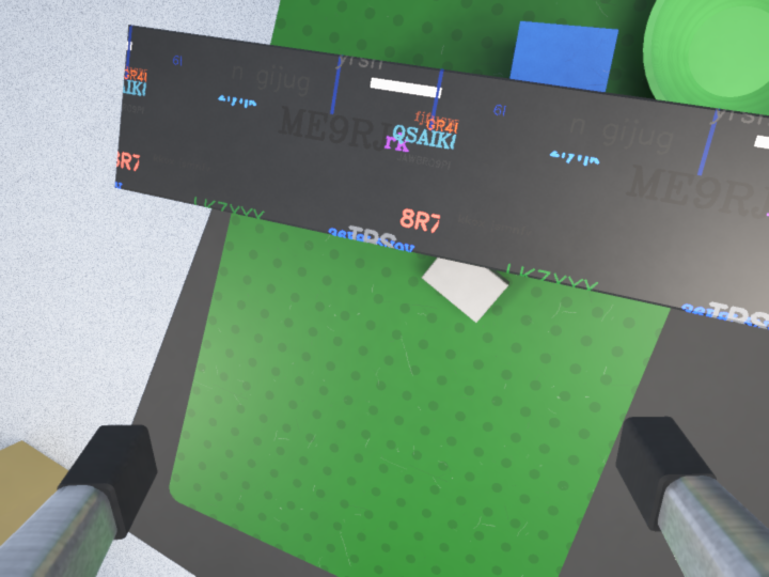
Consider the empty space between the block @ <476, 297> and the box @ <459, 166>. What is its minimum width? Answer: 11 mm
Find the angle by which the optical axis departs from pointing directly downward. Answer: 17°
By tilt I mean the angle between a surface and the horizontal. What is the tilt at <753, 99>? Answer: 43°
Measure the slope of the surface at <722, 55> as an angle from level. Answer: 0°
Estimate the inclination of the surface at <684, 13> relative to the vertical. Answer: 43°
